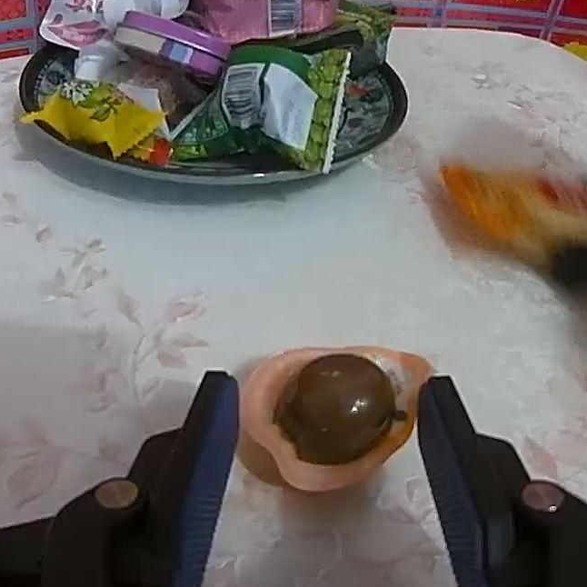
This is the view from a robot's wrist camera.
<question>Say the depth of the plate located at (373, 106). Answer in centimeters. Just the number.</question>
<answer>24.3</answer>
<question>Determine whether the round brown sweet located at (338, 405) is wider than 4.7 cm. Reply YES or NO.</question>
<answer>NO</answer>
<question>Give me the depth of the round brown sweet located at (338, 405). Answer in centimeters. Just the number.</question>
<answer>11.7</answer>
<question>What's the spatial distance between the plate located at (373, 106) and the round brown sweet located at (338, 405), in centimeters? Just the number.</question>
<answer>16.0</answer>
